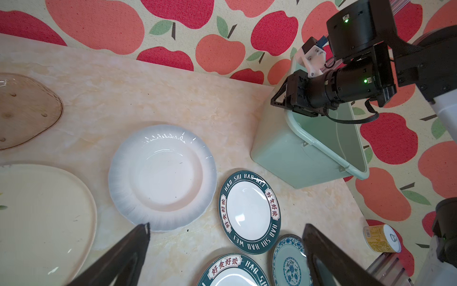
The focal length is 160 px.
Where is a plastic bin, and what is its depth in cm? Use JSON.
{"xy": [310, 150], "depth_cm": 35.3}
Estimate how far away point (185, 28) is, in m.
0.460
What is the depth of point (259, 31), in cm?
53.9
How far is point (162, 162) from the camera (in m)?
0.369
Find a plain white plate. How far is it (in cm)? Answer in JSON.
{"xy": [162, 170], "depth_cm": 36.1}
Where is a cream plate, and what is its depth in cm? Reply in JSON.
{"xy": [48, 210], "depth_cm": 25.5}
